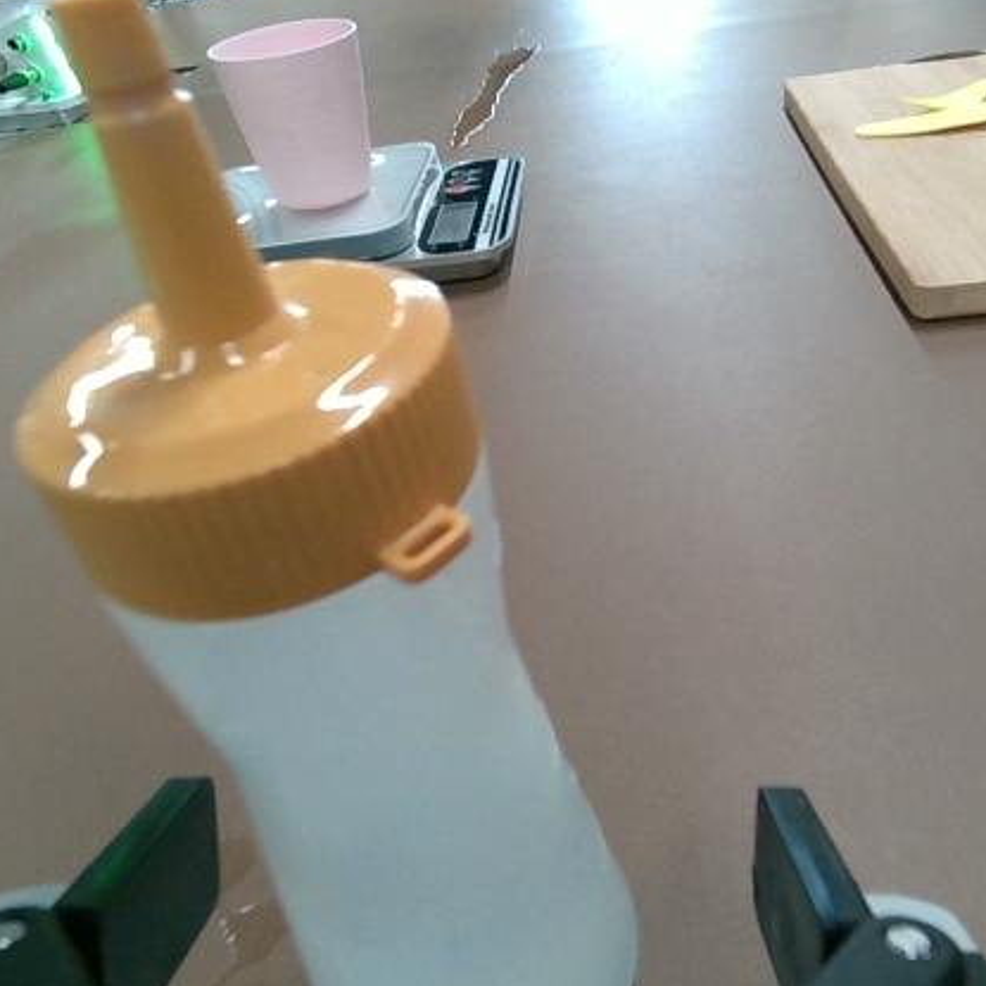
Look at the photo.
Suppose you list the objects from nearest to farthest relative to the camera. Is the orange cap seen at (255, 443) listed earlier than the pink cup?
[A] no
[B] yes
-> [B] yes
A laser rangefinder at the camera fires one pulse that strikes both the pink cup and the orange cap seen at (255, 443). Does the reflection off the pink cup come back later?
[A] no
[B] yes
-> [B] yes
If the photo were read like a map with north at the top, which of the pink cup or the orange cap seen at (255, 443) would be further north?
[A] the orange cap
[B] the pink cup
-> [B] the pink cup
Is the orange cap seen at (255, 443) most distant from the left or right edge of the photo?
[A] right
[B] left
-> [A] right
